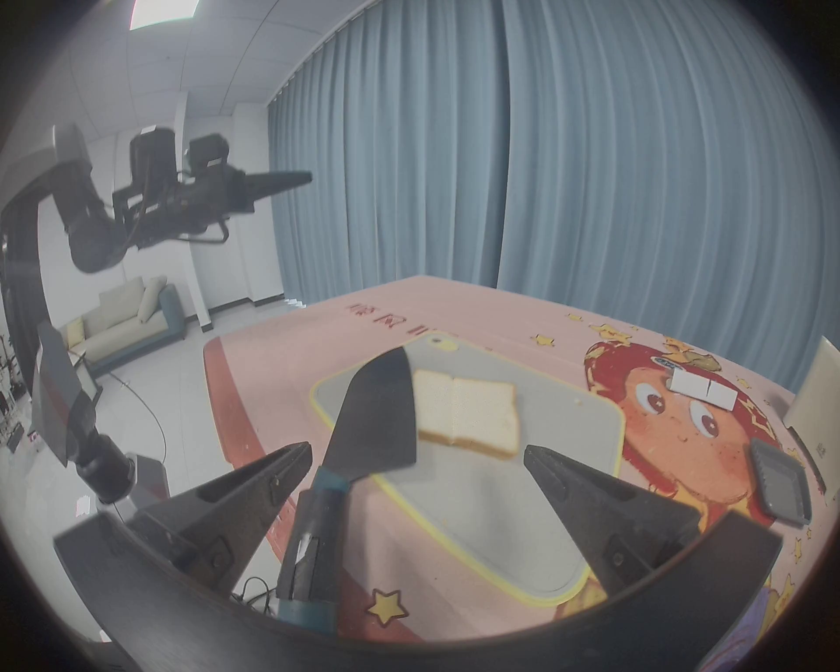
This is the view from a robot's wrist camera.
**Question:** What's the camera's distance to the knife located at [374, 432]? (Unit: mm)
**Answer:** 157

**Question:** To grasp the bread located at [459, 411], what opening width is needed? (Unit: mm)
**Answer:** 83

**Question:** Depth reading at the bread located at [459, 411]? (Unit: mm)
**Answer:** 175

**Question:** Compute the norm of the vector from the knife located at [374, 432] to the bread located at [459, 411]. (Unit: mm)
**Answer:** 68

